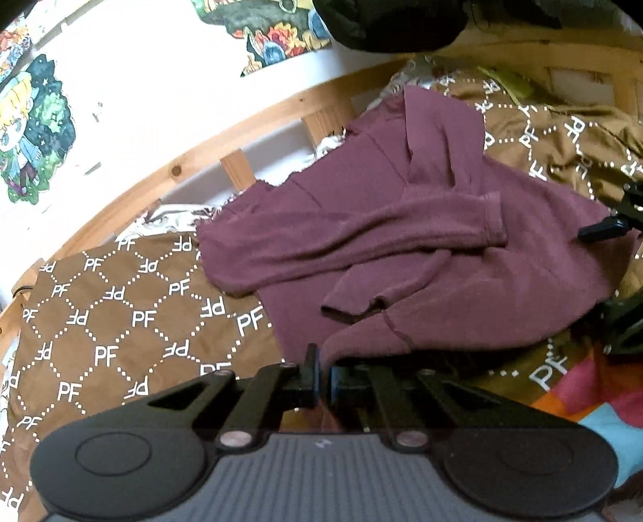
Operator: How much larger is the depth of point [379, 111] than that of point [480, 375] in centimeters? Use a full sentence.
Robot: The depth gap between point [480, 375] and the farther point [379, 111] is 31.2 cm.
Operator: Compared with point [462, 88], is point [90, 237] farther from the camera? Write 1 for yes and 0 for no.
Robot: 1
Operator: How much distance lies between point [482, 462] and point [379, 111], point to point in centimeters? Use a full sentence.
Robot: Measured in 3D, the distance from point [482, 462] to point [379, 111] is 55.2 cm.
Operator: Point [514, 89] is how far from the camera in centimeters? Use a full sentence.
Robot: From the viewpoint of this photo, point [514, 89] is 38.4 cm away.
